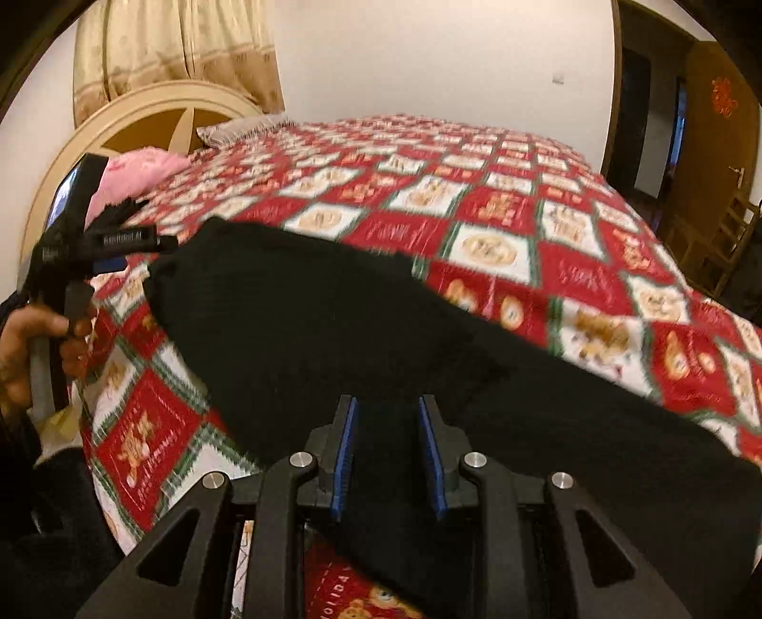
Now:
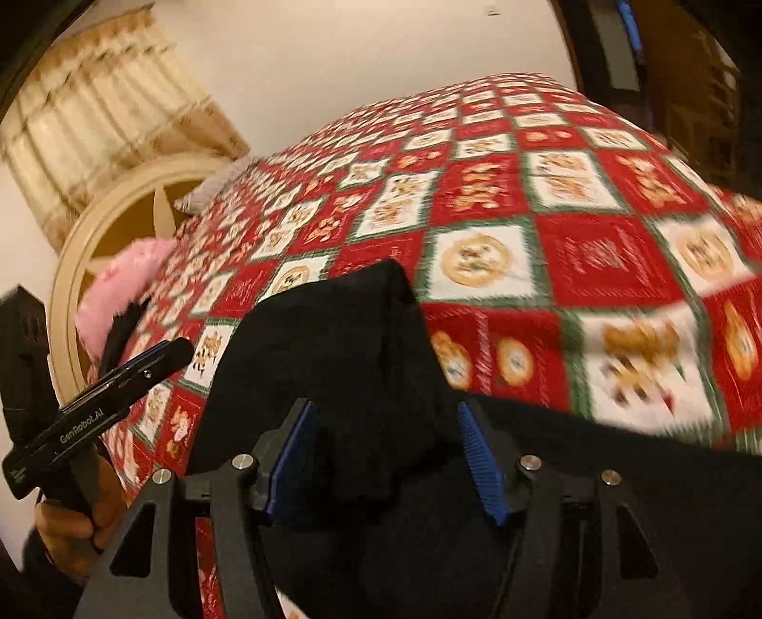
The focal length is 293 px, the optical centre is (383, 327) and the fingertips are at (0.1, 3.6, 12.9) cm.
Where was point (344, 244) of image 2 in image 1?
[377, 208]
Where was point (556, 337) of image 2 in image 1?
[543, 307]
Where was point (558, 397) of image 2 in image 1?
[539, 342]
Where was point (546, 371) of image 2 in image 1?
[532, 324]
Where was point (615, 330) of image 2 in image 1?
[585, 316]
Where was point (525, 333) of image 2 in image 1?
[521, 298]
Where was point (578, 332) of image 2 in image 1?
[559, 308]
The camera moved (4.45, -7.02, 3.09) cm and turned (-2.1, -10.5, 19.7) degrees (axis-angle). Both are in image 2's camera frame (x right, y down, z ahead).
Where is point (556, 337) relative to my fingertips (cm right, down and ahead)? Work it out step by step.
Same point in image 1: (543, 307)
Lens distortion: too large to triangulate
Estimated depth: about 13.3 cm
Right of the camera: about 9.0 cm
Down from the camera: about 0.5 cm
Offset = (right, down, depth) - fingertips = (9.0, 0.5, 13.3) - (0.1, 3.6, 12.9) = (8.9, -3.1, 0.4) cm
If I closed now, would that point be between the fingertips? no
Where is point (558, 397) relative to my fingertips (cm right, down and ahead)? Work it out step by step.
Same point in image 1: (539, 342)
Lens distortion: too large to triangulate
Estimated depth: about 12.1 cm
Right of the camera: about 8.5 cm
Down from the camera: about 3.4 cm
Offset = (right, down, depth) - fingertips = (8.5, 3.4, 12.1) - (0.1, 3.6, 12.9) = (8.4, -0.2, -0.8) cm
If I closed now, would that point be between the fingertips? no
